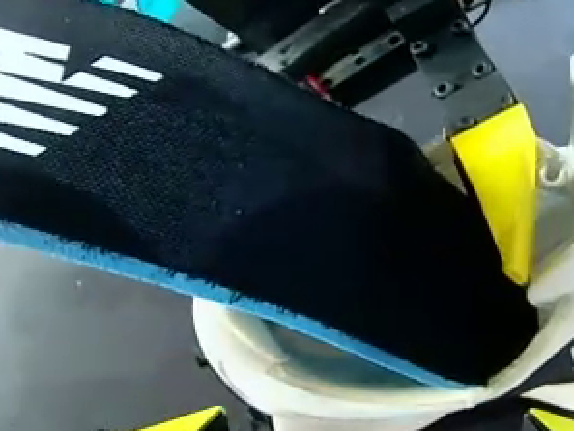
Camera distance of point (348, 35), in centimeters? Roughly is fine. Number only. 13
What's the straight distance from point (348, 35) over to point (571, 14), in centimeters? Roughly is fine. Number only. 48
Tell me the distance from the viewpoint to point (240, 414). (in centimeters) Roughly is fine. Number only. 20
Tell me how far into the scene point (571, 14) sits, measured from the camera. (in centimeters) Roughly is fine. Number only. 40
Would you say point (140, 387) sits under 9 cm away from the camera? no
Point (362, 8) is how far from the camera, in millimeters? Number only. 126
